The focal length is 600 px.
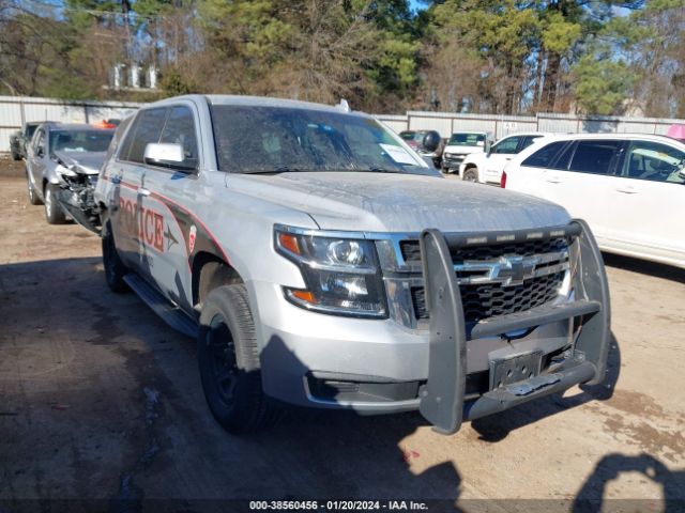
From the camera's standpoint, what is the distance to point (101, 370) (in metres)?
4.40

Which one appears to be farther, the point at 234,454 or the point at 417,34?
the point at 417,34

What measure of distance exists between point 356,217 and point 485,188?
133cm

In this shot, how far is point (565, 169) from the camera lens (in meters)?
8.50

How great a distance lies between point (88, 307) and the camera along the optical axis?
590 centimetres

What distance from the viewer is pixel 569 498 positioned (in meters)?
3.03

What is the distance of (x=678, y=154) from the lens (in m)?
7.36

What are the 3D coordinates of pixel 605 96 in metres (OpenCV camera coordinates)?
(15.31, -9.33, 35.16)

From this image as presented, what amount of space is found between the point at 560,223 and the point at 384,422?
158 centimetres

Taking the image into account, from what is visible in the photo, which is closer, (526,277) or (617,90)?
(526,277)

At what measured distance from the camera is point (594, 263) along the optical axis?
10.9 ft

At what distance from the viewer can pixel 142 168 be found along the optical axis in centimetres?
501

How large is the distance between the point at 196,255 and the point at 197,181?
0.48 meters

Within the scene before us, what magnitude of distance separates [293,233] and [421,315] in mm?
706

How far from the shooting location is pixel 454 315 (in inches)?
102

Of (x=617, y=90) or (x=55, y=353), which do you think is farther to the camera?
(x=617, y=90)

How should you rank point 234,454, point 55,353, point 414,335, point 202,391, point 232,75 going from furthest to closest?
1. point 232,75
2. point 55,353
3. point 202,391
4. point 234,454
5. point 414,335

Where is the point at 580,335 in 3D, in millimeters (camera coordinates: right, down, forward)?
(1333, 440, 3377)

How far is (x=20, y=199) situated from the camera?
14133mm

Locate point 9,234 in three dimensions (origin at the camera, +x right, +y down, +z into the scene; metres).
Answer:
(-5.36, -0.35, 9.70)

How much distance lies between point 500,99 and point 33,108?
26388 mm

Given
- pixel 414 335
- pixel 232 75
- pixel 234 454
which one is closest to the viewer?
pixel 414 335

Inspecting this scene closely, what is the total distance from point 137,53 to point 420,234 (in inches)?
1607
